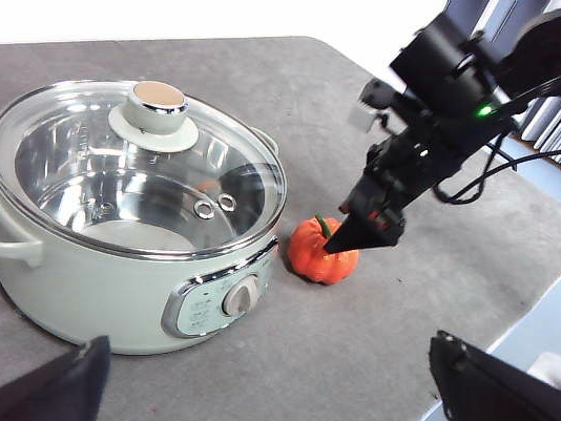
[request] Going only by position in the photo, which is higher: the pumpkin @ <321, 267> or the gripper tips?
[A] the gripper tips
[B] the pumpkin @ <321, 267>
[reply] [B] the pumpkin @ <321, 267>
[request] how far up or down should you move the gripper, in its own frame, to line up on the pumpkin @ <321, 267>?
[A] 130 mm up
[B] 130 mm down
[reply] [B] 130 mm down
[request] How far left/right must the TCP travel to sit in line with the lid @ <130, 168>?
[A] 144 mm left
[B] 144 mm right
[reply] [A] 144 mm left
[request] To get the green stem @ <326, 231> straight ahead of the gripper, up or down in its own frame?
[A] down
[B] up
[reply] [A] down
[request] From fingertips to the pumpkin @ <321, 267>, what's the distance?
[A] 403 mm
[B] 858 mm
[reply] [A] 403 mm
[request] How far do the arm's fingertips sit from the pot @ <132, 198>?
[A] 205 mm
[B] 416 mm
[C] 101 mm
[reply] [B] 416 mm
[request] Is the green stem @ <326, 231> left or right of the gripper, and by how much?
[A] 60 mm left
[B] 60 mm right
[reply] [B] 60 mm right
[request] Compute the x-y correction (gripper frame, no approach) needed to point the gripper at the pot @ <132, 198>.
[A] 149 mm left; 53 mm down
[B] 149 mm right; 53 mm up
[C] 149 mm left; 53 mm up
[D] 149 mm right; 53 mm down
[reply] [A] 149 mm left; 53 mm down
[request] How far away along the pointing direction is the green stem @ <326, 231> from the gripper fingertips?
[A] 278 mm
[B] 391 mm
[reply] [B] 391 mm
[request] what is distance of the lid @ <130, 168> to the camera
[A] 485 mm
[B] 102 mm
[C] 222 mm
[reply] [A] 485 mm
